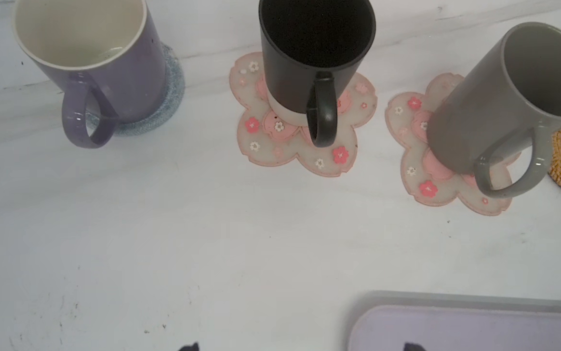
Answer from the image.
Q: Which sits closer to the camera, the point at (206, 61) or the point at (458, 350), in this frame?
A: The point at (458, 350).
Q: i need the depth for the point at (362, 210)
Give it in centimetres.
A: Approximately 30.2 centimeters.
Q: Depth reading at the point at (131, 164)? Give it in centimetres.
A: Approximately 30.1 centimeters.
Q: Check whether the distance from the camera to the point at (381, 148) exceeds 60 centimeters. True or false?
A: False.
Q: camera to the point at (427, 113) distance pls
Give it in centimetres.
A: Approximately 33.9 centimeters.
